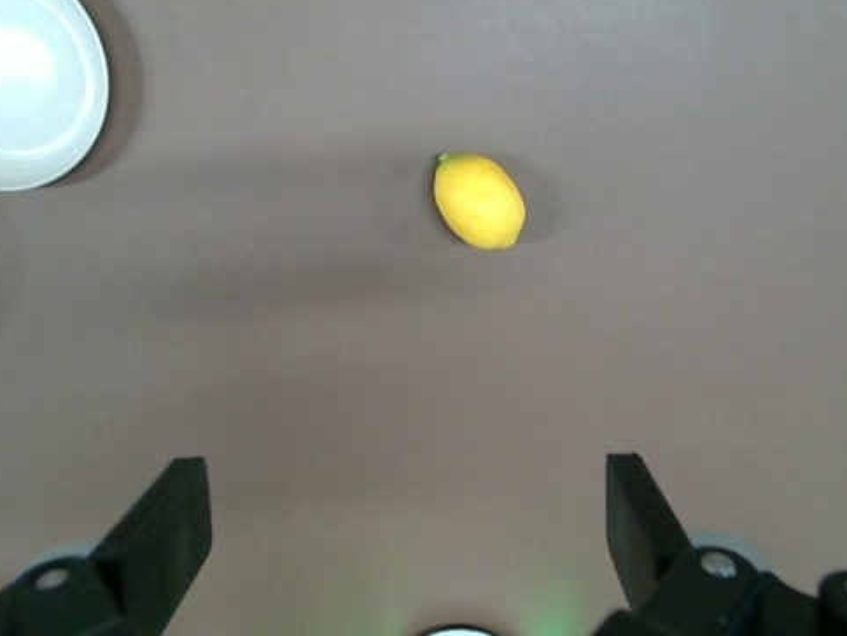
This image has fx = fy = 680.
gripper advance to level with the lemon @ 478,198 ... 36.8 cm.
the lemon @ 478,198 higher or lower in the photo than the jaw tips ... Higher.
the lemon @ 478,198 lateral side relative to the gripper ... Right.
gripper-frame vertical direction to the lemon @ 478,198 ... Up.
